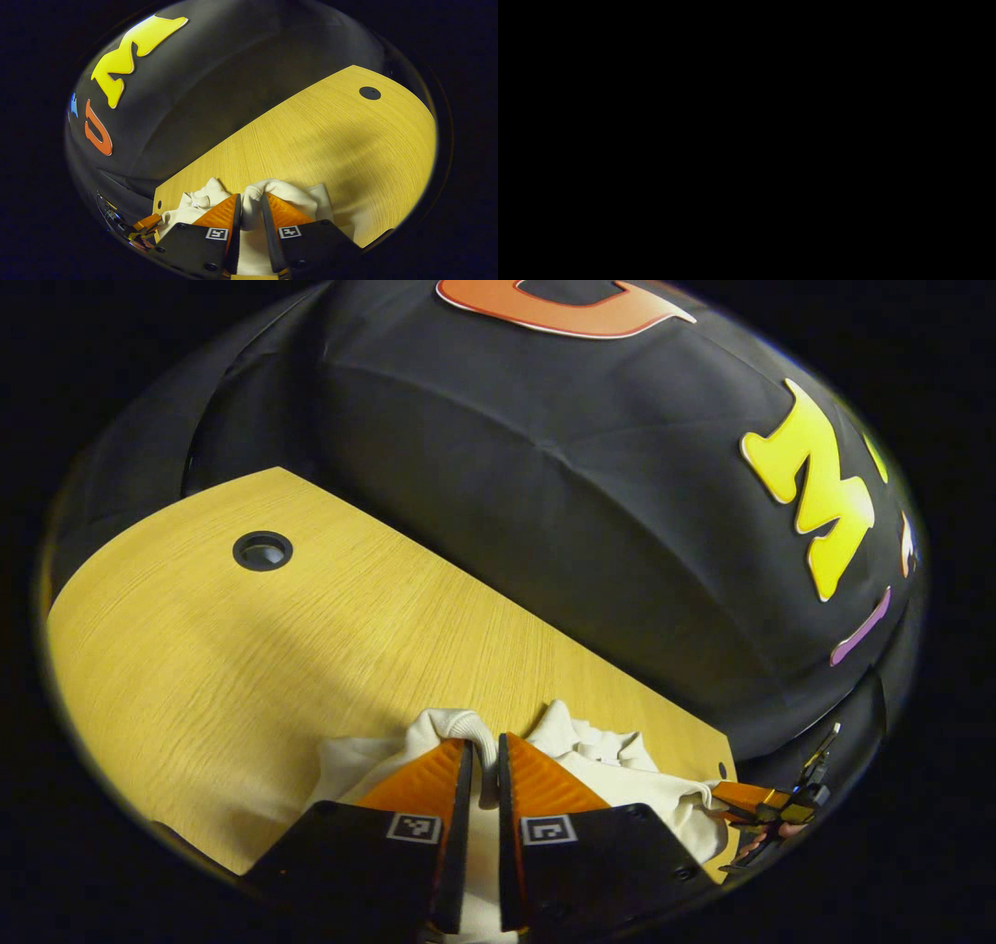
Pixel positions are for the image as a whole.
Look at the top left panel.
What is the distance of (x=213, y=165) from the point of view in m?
0.344

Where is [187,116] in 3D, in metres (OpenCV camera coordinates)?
(-0.173, -0.082, 0.310)

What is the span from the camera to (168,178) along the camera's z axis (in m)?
0.512

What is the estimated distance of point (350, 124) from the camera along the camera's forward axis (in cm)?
17.3

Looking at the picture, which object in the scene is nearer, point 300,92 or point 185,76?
point 185,76

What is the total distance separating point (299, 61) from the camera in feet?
0.780

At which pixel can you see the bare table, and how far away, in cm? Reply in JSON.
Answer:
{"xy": [331, 128], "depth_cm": 19.8}

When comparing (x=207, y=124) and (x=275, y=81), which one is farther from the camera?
(x=207, y=124)

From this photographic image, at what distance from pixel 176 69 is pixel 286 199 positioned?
35.7cm

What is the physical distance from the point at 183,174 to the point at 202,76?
39.2 centimetres

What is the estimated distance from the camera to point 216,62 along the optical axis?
220 millimetres

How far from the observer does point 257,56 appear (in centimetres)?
22.1

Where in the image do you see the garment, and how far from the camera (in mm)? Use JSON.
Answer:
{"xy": [295, 194], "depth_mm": 131}

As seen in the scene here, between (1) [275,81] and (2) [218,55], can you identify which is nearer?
(2) [218,55]

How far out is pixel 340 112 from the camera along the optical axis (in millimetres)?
200

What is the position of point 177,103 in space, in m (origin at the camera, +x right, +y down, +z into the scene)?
(-0.189, -0.118, 0.274)

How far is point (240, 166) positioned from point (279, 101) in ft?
0.736

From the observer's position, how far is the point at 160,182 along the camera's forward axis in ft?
1.726

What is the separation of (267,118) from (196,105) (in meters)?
0.192
